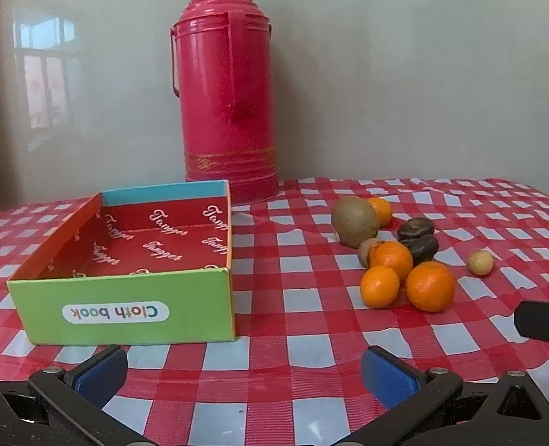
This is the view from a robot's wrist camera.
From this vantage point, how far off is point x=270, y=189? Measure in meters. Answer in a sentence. The camera is separated from point x=270, y=189 by 0.553 meters.
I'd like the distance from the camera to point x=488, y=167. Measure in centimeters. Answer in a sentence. Relative to the camera, point x=488, y=167 sits at a depth of 68.2 centimeters.
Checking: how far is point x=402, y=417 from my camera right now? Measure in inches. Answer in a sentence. Seen from the camera, point x=402, y=417 lies at a depth of 2.7 inches.
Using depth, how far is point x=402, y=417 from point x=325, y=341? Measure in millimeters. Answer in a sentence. The distance of point x=402, y=417 from point x=325, y=341 is about 173 millimeters.
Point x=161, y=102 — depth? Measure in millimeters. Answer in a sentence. Along the camera's viewing axis, point x=161, y=102 is 616 millimeters out.
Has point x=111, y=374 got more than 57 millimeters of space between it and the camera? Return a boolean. true
